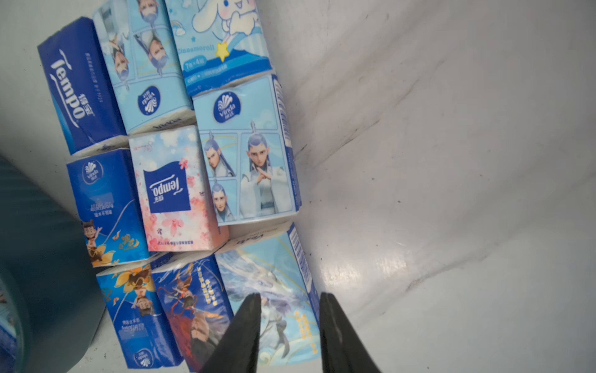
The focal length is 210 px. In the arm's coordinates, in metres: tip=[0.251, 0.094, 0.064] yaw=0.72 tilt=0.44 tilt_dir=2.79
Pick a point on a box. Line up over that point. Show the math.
Box: pixel (75, 70)
Spot straight below the gripper: (300, 277)
Error right in the picture ≈ -0.149 m
Error up in the picture ≈ 0.117 m
Picture right, in the arm's axes = (cos(yaw), sin(yaw)) = (cos(0.72), sin(0.72)) = (0.752, 0.659)
Picture up, in the arm's axes = (-sin(yaw), cos(yaw)) = (-0.659, 0.752)
Move = error right · picture right + error up · picture up = -0.149 · (0.752, 0.659) + 0.117 · (-0.659, 0.752) = (-0.189, -0.010) m
New position = tip + move = (0.251, 0.094) + (-0.189, -0.010) = (0.062, 0.084) m
Length of the move = √((-0.189)² + (-0.010)²) = 0.189 m
Already lined up (within 0.02 m)? 0.189 ≥ 0.02, so no
